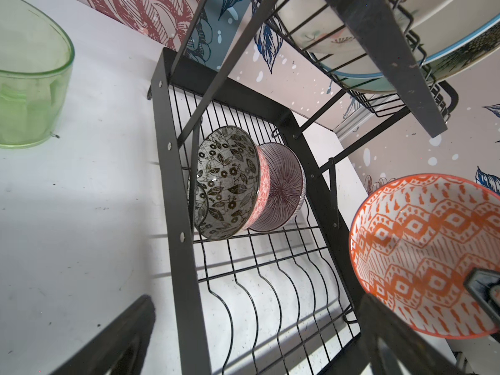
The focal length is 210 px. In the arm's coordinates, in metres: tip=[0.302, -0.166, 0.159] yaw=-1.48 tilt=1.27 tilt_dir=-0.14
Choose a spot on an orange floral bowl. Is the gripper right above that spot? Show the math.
Orange floral bowl: at (432, 227)
Where the gripper would land: (151, 344)
Offset right in the picture ≈ 0.175 m
Offset up in the picture ≈ 0.075 m
Picture right, in the arm's axes = (cos(yaw), sin(yaw)) = (cos(-1.48), sin(-1.48)) = (0.091, -0.996)
Picture up, in the arm's axes = (-sin(yaw), cos(yaw)) = (0.996, 0.091)
Move = offset right · picture right + offset up · picture up = 0.175 · (0.091, -0.996) + 0.075 · (0.996, 0.091) = (0.091, -0.167) m
Goal = tip + move = (0.302, -0.166) + (0.091, -0.167) = (0.393, -0.333) m
Length of the move = √(0.091² + (-0.167)²) = 0.190 m
Lined up (within 0.02 m)? 0.190 ≥ 0.02, so no
